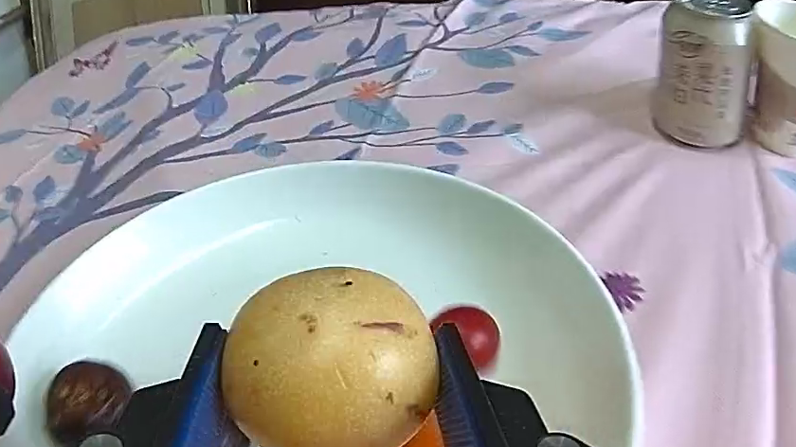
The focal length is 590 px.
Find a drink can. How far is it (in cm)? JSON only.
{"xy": [705, 31], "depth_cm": 27.7}
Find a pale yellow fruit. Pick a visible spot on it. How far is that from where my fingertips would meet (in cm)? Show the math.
Where the fingertips would meet: at (337, 353), depth ~ 12.9 cm
Pale yellow fruit: at (331, 365), depth ~ 9.8 cm
Ahead = object depth - fingertip depth = 9.8 - 12.9 = -3.1 cm
Right of the fingertips ~ -0.1 cm
Down from the fingertips ~ -0.7 cm
Total distance = sqrt(ahead**2 + right**2 + down**2) = sqrt((-3.1)**2 + (-0.1)**2 + (-0.7)**2) = 3.2 cm
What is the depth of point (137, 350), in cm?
25.6
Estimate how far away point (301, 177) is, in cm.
30.2
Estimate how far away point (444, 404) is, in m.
0.103
